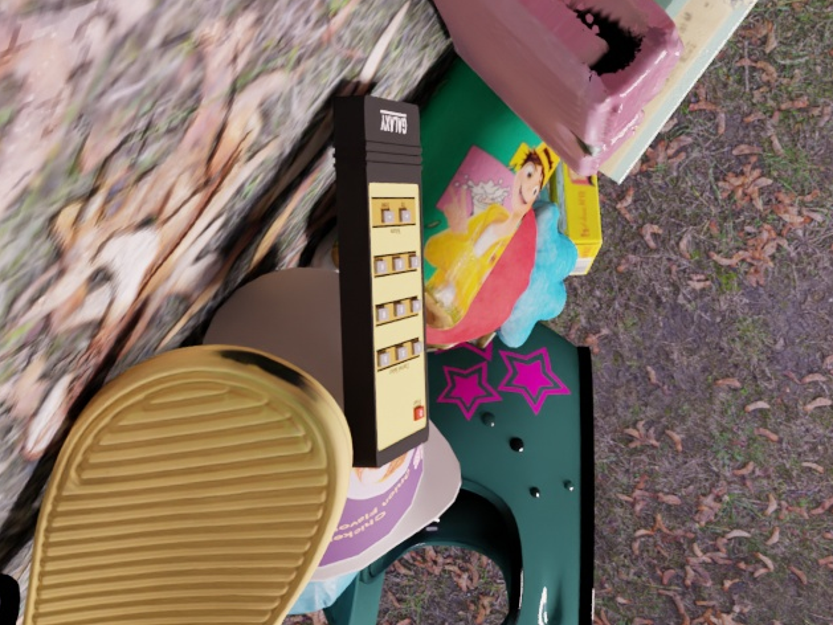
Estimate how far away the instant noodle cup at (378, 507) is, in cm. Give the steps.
Edges: (269, 273), (396, 545)
Real span parallel to the image plane ≈ 13.4 cm
Span in the image = sqrt((396 - 269)^2 + (545 - 273)^2) = 300 px
Focal length ≈ 1220 px
Distance from the camera = focal length * real span / span in the image = 1220 * 13.4 / 300 = 54.5 cm
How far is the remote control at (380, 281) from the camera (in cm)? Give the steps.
Edges: (376, 98), (385, 464)
Real span parallel to the image plane ≈ 13.8 cm
Span in the image = sqrt((385 - 376)^2 + (464 - 98)^2) = 366 px
Distance from the camera = focal length * real span / span in the image = 1220 * 13.8 / 366 = 46.0 cm
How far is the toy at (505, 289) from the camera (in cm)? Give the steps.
Edges: (429, 347), (568, 237)
Real span parallel to the image plane ≈ 9.7 cm
Span in the image = sqrt((568 - 429)^2 + (347 - 237)^2) = 177 px
Distance from the camera = focal length * real span / span in the image = 1220 * 9.7 / 177 = 66.9 cm
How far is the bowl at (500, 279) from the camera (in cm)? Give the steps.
Edges: (536, 233), (426, 344)
Real span parallel to the image plane ≈ 9.7 cm
Span in the image = sqrt((536 - 426)^2 + (344 - 233)^2) = 156 px
Distance from the camera = focal length * real span / span in the image = 1220 * 9.7 / 156 = 75.9 cm
